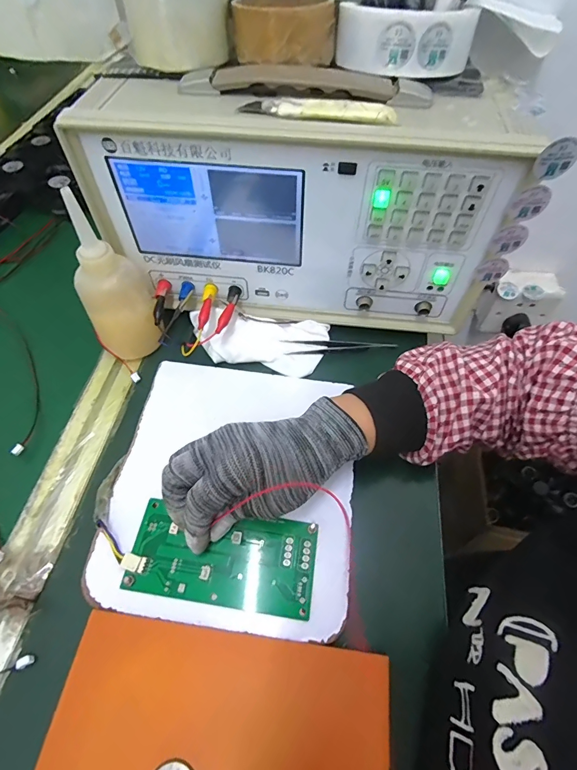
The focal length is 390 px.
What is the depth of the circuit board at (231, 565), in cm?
28.5
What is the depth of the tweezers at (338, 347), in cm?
40.6
